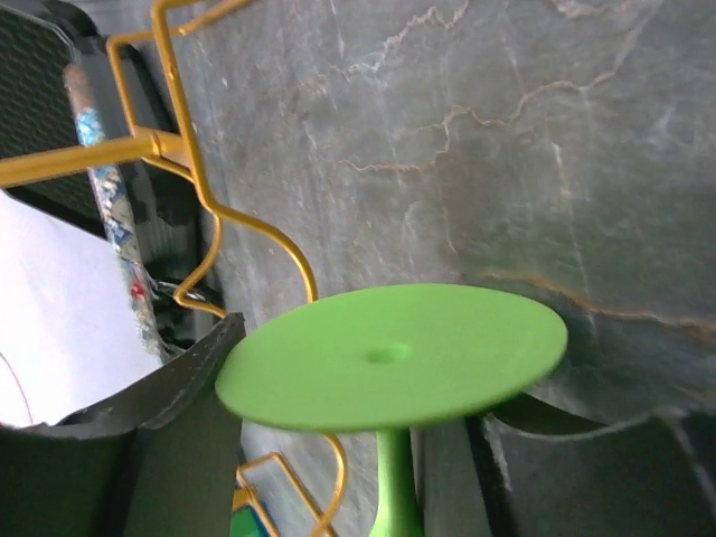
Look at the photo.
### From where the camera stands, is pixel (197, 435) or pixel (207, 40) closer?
Pixel (197, 435).

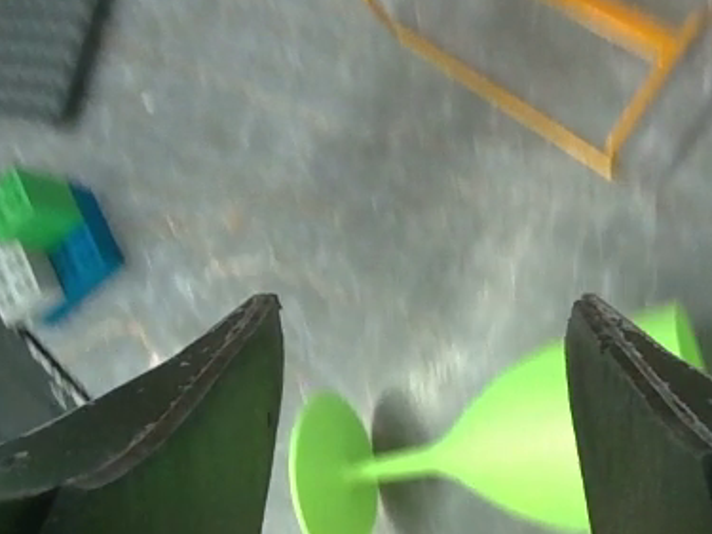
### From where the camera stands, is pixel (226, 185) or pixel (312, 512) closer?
Pixel (312, 512).

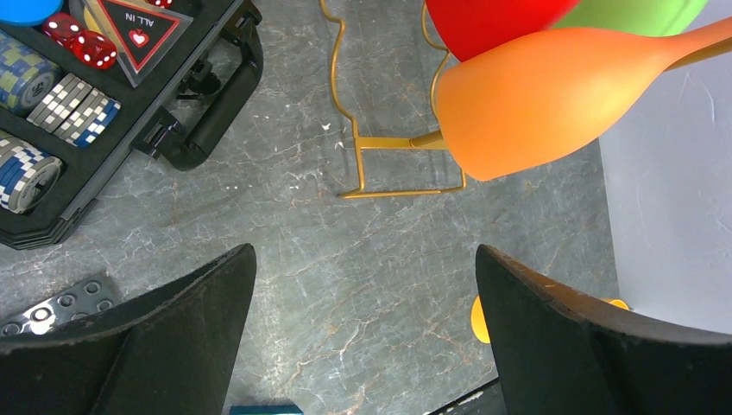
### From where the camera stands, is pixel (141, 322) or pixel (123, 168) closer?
Pixel (141, 322).

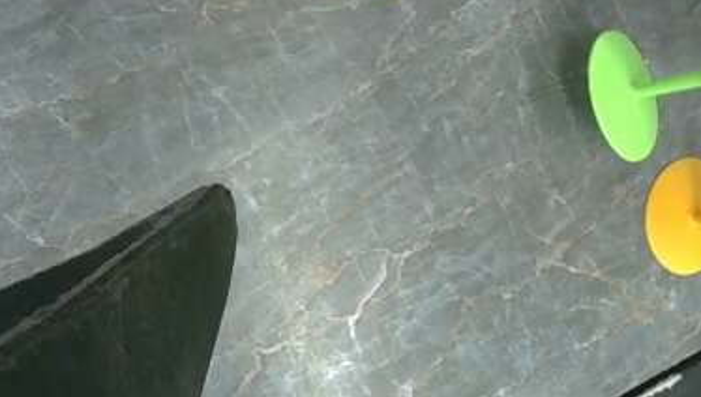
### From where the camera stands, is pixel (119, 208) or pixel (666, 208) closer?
Pixel (119, 208).

